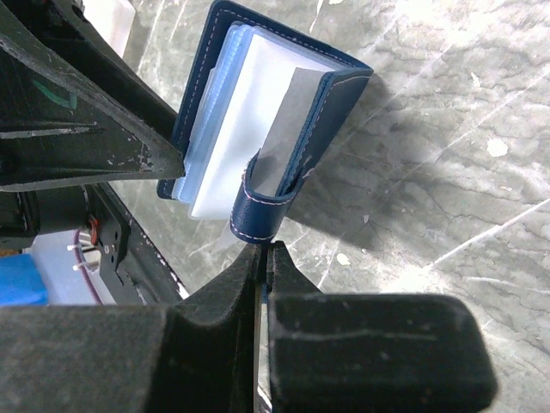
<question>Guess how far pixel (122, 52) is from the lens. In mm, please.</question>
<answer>Approx. 338 mm.</answer>
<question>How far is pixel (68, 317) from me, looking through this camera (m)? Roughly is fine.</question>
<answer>Approx. 0.03 m.</answer>
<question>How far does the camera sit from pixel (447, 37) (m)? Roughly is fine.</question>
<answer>Approx. 0.15 m.</answer>
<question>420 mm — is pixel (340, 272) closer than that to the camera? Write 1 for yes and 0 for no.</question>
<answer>1</answer>
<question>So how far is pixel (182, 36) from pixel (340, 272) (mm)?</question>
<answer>Approx. 223 mm.</answer>
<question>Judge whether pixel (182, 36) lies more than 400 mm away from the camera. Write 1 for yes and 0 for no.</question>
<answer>0</answer>
